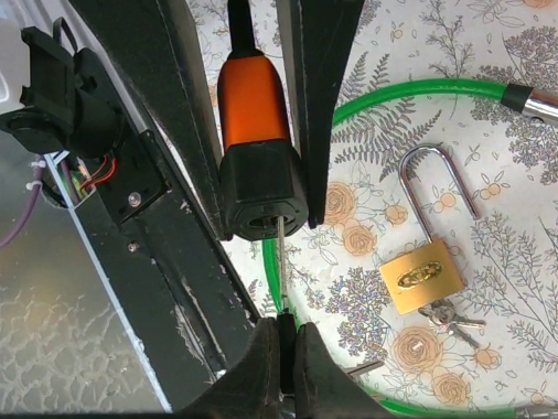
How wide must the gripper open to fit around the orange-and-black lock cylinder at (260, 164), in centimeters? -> about 2 cm
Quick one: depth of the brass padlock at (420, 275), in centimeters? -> about 39 cm
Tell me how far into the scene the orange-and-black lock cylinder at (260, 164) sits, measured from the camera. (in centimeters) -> about 12 cm
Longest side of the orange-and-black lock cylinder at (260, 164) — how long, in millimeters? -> about 52 mm
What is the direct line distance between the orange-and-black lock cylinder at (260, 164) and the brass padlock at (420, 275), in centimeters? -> about 29 cm
